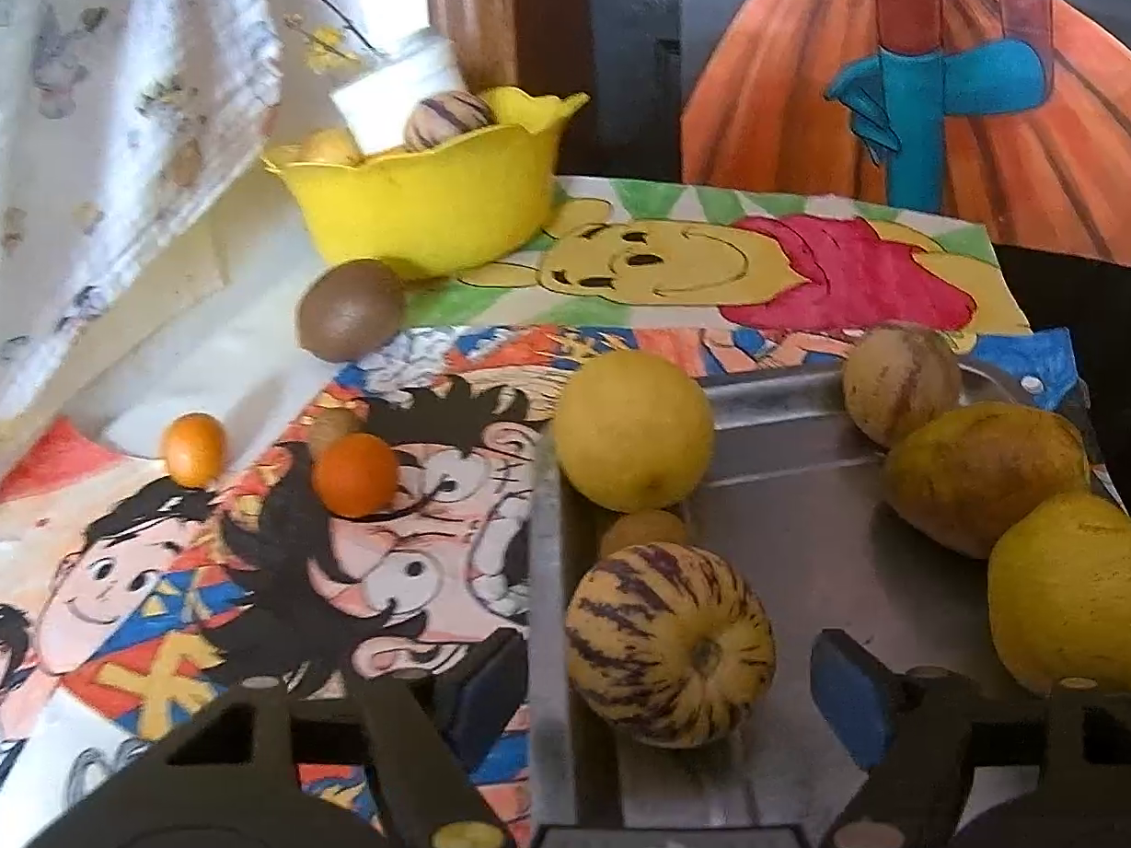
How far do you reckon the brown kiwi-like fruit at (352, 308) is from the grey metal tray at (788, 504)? approx. 0.238 m
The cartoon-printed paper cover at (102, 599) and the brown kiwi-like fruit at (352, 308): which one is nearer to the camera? the cartoon-printed paper cover
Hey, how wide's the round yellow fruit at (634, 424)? approx. 0.053 m
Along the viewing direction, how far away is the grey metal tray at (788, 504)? approx. 0.242 m
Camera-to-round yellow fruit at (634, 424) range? approx. 0.218 m
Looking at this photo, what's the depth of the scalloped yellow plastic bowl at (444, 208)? approx. 0.356 m
